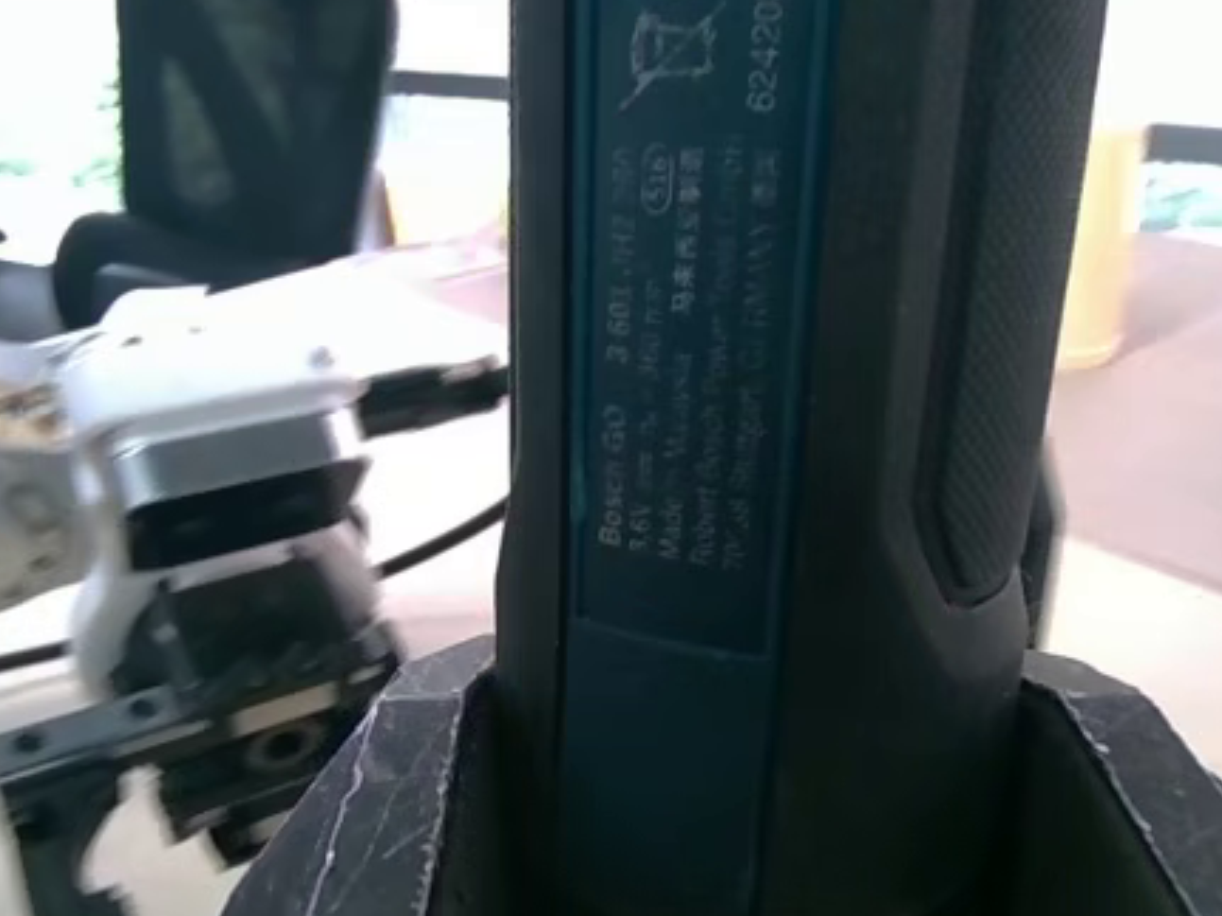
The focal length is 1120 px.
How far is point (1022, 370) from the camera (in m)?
0.066
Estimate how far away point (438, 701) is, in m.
0.079
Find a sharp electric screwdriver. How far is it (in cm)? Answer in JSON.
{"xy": [806, 83], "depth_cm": 5.9}
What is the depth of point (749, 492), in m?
0.064
